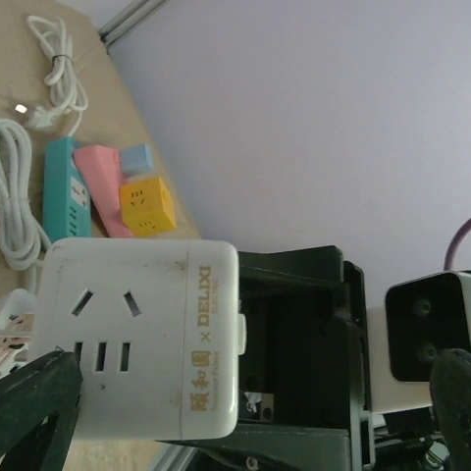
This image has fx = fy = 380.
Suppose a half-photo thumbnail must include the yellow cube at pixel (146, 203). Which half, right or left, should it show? left
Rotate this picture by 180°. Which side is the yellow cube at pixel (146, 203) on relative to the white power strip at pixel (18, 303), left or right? left
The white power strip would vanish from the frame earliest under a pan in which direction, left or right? right
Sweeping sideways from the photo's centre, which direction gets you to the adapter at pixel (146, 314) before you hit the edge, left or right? left
